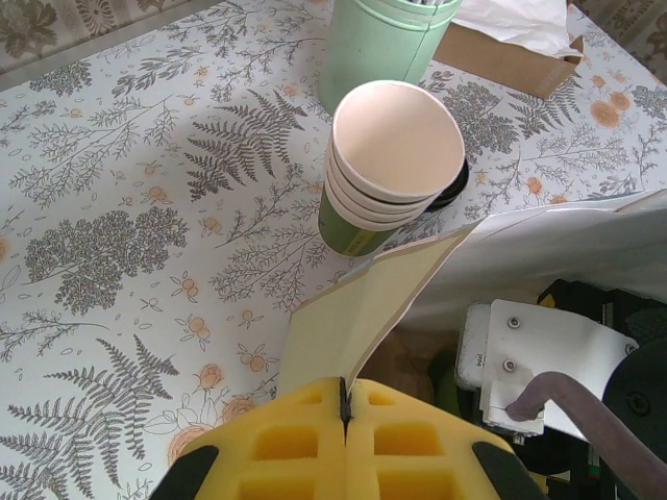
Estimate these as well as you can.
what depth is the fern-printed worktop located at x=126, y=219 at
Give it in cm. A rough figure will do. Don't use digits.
thirty-seven centimetres
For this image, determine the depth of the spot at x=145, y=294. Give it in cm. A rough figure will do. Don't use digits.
thirty-five centimetres
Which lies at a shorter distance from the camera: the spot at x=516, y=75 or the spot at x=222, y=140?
the spot at x=222, y=140
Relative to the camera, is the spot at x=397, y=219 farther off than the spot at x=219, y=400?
no
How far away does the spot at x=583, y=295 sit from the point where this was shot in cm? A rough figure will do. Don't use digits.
twenty-one centimetres
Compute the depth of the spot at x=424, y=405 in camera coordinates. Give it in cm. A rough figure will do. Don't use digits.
eight centimetres
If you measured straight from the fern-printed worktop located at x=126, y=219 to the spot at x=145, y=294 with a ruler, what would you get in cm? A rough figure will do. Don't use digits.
seven centimetres
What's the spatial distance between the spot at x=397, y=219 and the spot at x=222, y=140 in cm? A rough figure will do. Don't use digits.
twenty-two centimetres
